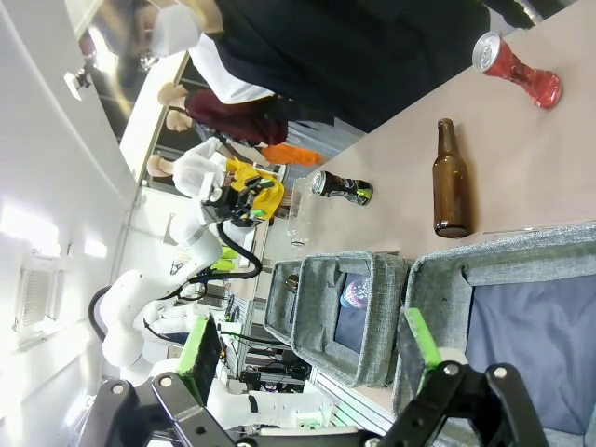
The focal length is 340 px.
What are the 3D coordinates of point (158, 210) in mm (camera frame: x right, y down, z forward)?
(-2229, -299, 5088)

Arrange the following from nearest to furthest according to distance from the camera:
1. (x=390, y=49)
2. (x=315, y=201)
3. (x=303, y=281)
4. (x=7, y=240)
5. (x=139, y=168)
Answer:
(x=390, y=49) → (x=303, y=281) → (x=315, y=201) → (x=7, y=240) → (x=139, y=168)

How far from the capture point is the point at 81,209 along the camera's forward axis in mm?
3067

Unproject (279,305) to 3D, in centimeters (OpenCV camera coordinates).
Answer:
(-6.0, 24.1, 105.2)

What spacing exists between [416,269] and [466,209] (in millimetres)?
120

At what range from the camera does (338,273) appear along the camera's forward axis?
0.77 metres

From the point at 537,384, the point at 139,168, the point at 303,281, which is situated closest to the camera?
the point at 537,384

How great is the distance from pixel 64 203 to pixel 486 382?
3.44 m

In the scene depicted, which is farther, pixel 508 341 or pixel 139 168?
pixel 139 168

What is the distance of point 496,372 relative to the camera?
0.09m

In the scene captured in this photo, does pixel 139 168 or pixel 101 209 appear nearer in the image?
pixel 101 209

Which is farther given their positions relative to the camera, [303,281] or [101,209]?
[101,209]

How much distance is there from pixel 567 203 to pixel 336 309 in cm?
54.3

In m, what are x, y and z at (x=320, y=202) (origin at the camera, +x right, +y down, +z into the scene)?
(0.069, -0.085, 1.054)

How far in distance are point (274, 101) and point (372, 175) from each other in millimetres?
1528

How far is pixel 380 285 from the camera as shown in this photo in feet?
1.61

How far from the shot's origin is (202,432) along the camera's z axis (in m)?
0.08

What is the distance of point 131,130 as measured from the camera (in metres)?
4.52

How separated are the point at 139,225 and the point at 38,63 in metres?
3.49

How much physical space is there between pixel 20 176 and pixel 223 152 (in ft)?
5.54

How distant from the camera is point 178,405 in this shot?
0.289ft

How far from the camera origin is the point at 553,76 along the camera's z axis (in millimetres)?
299

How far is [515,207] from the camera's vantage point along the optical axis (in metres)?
0.37
